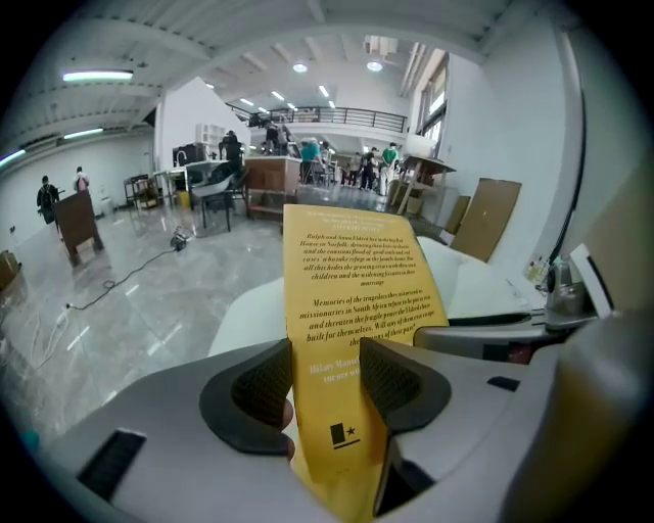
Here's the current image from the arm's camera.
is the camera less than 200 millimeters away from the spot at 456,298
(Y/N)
N
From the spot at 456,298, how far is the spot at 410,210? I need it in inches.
Close to 101.5 inches.
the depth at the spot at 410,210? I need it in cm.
243.4 centimeters.
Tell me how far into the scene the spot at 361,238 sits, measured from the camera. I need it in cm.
Depth: 14.6 centimeters.
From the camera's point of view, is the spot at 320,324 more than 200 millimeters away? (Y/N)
N
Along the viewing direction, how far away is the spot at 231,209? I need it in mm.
The spot at 231,209 sits about 2075 millimeters away.
